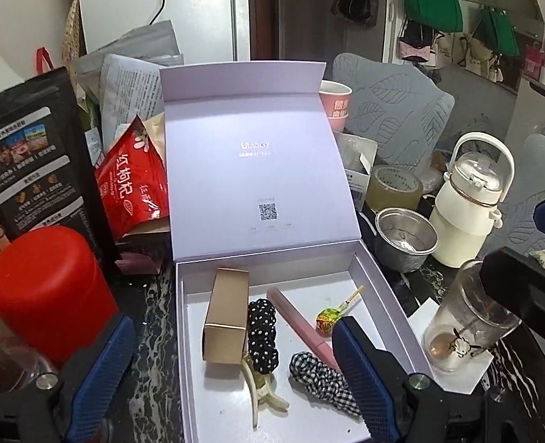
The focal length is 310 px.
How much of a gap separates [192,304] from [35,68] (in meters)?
0.65

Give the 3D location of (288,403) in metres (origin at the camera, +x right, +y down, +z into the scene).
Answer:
(0.019, 0.163, 0.246)

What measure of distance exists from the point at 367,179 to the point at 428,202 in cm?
17.2

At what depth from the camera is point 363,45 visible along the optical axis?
75.65 inches

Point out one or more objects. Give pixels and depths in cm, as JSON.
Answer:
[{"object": "polka-dot scrunchie", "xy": [263, 337], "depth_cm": 27.4}, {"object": "pink tube", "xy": [300, 322], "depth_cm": 32.2}, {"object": "cream bottle", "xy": [469, 206], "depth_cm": 35.0}, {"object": "gold carton", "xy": [226, 322], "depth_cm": 25.0}, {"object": "steel cup", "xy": [404, 236], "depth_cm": 44.5}, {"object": "lilac box", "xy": [182, 348], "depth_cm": 25.7}]

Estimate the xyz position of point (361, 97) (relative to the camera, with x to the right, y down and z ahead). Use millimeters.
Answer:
(251, -338, 787)

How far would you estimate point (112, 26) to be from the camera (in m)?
0.68

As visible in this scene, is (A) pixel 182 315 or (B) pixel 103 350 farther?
(A) pixel 182 315

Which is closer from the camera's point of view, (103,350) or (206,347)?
(103,350)

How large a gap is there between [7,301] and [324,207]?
13.27 inches

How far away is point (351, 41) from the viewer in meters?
2.10

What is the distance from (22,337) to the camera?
0.506 ft

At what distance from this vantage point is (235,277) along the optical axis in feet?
1.05

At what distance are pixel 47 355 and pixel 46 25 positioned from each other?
2.706ft

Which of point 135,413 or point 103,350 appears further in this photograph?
point 135,413

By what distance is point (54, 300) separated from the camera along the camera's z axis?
6.84 inches

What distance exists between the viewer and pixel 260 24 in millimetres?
3228

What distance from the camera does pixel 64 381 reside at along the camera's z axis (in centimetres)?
6.3
